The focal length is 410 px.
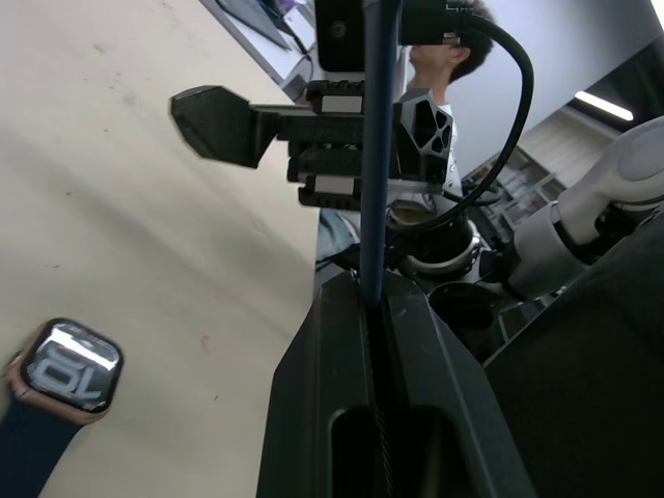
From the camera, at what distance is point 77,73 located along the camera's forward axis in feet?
0.821

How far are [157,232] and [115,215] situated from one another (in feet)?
0.077

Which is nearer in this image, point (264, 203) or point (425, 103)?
point (425, 103)

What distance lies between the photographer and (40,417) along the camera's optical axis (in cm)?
13.4

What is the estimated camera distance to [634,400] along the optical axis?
0.591 feet

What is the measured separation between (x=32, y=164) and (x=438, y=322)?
0.205 metres

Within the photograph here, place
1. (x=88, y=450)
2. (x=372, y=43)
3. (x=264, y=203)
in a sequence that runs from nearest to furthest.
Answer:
(x=372, y=43) → (x=88, y=450) → (x=264, y=203)

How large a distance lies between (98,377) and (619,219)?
0.319 metres

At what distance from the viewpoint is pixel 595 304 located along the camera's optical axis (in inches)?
8.68

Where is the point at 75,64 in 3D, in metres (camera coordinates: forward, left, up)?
(0.253, 0.161, 0.115)

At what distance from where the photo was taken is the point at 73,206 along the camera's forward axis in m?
0.193

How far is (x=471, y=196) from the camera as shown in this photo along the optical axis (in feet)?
0.792

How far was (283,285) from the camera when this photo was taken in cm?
29.4

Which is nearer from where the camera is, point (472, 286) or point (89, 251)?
point (89, 251)

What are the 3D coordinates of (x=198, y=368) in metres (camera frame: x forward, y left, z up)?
(0.195, 0.063, -0.058)

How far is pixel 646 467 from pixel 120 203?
0.274 m

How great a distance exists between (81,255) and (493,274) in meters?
0.314

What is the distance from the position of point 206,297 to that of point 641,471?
21.7cm

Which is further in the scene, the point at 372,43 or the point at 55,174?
the point at 55,174

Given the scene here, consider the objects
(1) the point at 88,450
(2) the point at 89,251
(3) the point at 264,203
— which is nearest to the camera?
(1) the point at 88,450

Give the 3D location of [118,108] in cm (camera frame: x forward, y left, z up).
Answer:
(26.2, 13.7, 9.0)

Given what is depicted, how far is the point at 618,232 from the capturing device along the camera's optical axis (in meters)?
0.277

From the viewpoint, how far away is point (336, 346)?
0.212ft
